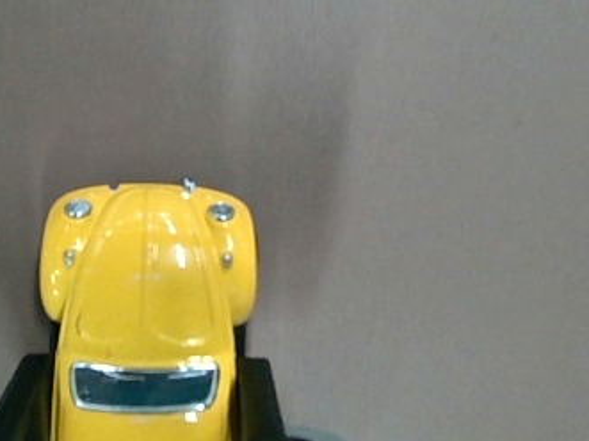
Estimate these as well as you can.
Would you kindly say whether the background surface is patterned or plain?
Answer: Plain, with no clear pattern
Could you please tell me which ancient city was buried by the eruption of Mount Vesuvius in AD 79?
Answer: Pompeii was buried by that eruption, along with nearby towns such as Herculaneum.
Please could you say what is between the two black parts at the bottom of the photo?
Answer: A yellow toy car is between them.
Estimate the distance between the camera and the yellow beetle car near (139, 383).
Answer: 0.129 meters
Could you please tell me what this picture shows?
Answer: It shows a shiny yellow toy car seen from above, between two black gripper fingers on a plain grey surface.
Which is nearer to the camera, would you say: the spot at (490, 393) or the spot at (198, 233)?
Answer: the spot at (198, 233)
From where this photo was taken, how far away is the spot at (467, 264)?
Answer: 0.184 meters
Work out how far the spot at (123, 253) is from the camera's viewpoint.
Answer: 0.133 meters
